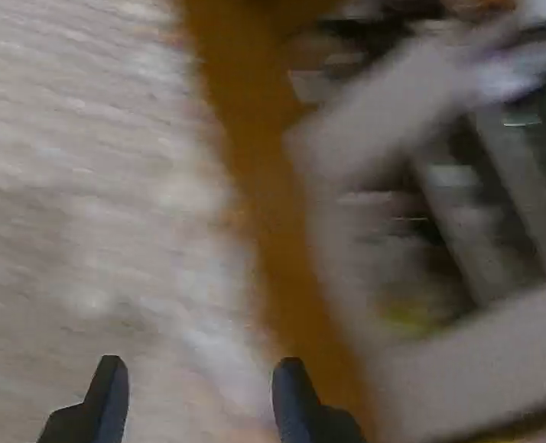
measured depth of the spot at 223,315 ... 29.1 cm
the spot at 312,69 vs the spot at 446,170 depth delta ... 82.4 cm
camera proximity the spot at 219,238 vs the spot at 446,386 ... the spot at 219,238
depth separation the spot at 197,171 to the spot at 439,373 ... 78.2 cm
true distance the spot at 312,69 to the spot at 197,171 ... 190.7 cm
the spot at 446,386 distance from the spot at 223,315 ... 101.3 cm
